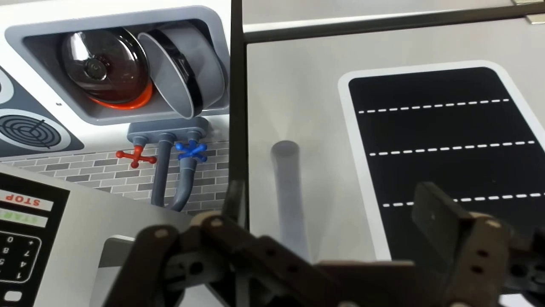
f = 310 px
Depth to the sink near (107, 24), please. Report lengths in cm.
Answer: about 34.7 centimetres
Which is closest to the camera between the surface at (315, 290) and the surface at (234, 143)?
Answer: the surface at (315, 290)
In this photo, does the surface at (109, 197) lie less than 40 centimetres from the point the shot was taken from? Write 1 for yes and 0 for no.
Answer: 1
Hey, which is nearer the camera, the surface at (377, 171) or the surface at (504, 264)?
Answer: the surface at (504, 264)
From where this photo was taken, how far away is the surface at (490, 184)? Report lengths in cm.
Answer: about 20.0 centimetres
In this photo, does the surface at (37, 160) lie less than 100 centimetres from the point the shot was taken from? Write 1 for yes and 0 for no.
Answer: 1
